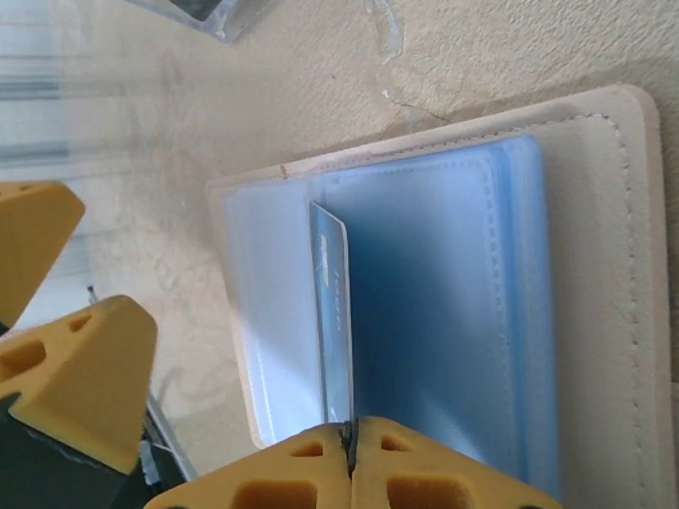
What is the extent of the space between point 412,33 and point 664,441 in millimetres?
82

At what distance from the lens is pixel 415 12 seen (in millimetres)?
100

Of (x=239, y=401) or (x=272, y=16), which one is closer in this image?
(x=272, y=16)

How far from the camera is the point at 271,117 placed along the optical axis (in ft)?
0.521

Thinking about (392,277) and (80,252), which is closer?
(392,277)

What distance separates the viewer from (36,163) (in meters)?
0.617

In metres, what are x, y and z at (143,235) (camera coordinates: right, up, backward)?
(-0.126, 0.012, -0.341)

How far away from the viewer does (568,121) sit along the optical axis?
0.253 feet

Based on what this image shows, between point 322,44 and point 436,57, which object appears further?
point 322,44

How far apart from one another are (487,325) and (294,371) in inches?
3.54

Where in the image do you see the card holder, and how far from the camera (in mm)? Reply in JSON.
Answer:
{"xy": [448, 287], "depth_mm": 100}

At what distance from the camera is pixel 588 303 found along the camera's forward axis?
0.255 ft

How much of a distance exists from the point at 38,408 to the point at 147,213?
0.743 feet

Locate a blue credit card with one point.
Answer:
[332,315]

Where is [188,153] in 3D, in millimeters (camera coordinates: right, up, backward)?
(-66, 44, -232)

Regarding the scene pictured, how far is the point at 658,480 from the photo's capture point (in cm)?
7.3

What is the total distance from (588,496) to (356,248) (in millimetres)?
68

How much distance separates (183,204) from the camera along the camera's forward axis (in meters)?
0.253

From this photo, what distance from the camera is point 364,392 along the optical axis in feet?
0.423
